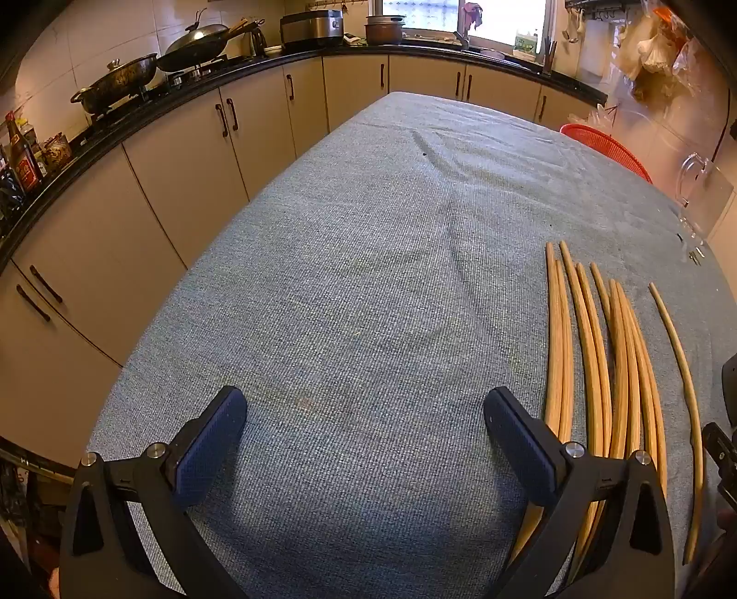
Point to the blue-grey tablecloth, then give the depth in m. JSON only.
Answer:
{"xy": [369, 277], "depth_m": 0.147}

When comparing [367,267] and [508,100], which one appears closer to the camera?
[367,267]

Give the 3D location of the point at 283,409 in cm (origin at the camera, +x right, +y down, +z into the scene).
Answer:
(-3.4, 4.2, 10.7)

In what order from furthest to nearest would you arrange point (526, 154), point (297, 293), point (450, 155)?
point (526, 154)
point (450, 155)
point (297, 293)

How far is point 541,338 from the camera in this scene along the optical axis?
125 mm

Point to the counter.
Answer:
(173, 91)

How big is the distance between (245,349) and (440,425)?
9.2 centimetres

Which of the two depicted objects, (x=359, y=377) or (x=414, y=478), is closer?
(x=414, y=478)

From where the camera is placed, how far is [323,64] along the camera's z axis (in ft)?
3.473

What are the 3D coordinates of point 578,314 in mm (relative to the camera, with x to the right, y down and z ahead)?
(124, 4, 131)

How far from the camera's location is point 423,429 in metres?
0.103

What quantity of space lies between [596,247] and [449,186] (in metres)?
0.134

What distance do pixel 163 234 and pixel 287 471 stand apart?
2.796 feet

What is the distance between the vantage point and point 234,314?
0.133 meters

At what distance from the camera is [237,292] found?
0.141 metres

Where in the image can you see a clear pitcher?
(696, 194)

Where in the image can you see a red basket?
(608, 148)

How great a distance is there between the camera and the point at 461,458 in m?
0.095

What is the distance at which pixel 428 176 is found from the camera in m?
0.211

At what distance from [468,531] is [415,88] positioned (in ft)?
5.025

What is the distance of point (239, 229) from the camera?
0.171 m
